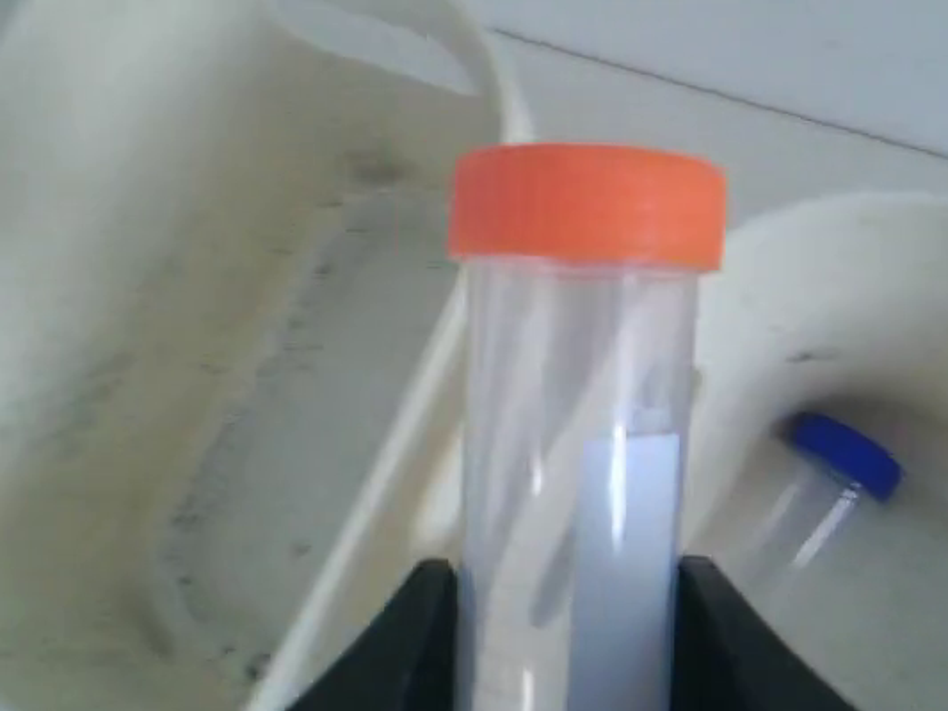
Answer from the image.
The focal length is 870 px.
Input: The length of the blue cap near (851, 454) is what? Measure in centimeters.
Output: 3.7 centimeters.
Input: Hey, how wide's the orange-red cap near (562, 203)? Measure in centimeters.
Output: 1.2 centimeters.
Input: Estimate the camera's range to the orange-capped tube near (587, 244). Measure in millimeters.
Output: 88 millimeters.
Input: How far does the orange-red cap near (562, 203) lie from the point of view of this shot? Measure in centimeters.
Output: 8.8 centimeters.
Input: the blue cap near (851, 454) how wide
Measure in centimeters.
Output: 1.5 centimeters.
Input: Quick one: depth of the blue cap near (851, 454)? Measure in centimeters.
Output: 27.0 centimeters.
